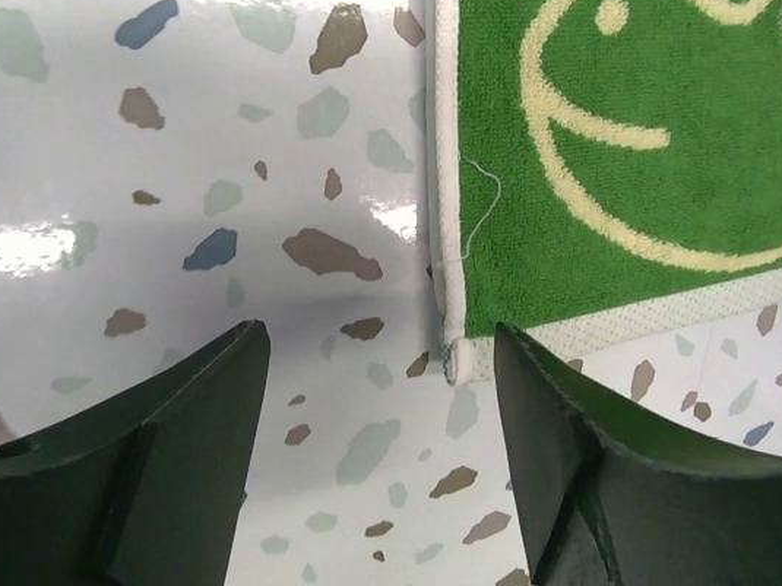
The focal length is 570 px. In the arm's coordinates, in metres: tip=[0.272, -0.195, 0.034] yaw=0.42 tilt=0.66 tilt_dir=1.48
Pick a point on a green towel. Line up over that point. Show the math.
Green towel: pixel (652, 46)
Going straight down, the gripper lands at: (350, 298)
Offset right in the picture ≈ 0.096 m
Offset up in the picture ≈ 0.075 m
Picture right, in the arm's axes = (cos(yaw), sin(yaw)) = (cos(0.42), sin(0.42)) = (0.913, 0.408)
Picture up, in the arm's axes = (-sin(yaw), cos(yaw)) = (-0.408, 0.913)
Move = offset right × picture right + offset up × picture up = 0.096 × (0.913, 0.408) + 0.075 × (-0.408, 0.913) = (0.057, 0.108) m
Target = tip + move = (0.272, -0.195) + (0.057, 0.108) = (0.329, -0.087) m
Distance to move = √(0.057² + 0.108²) = 0.122 m
Lined up already (within 0.02 m)? 0.122 ≥ 0.02, so no
